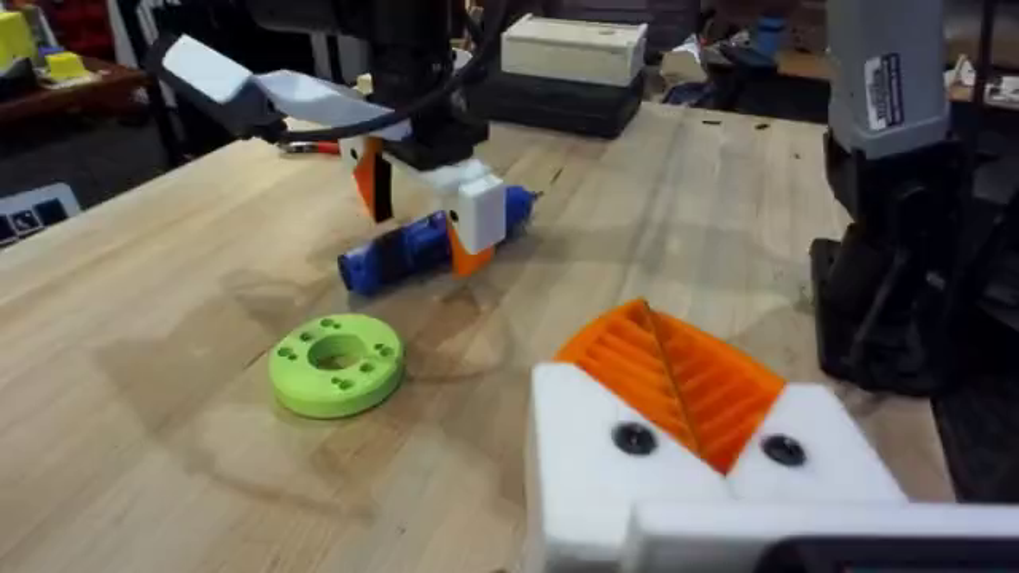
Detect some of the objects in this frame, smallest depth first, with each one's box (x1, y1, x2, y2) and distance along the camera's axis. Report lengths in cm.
1. yellow plastic object: [556, 299, 785, 474]; 11.4 cm
2. green round disc: [269, 314, 404, 419]; 40.8 cm
3. blue screwdriver tool: [338, 186, 538, 296]; 49.1 cm
4. white plastic box: [502, 14, 646, 86]; 77.0 cm
5. black case: [465, 70, 643, 138]; 78.5 cm
6. yellow plastic object: [46, 53, 88, 81]; 134.2 cm

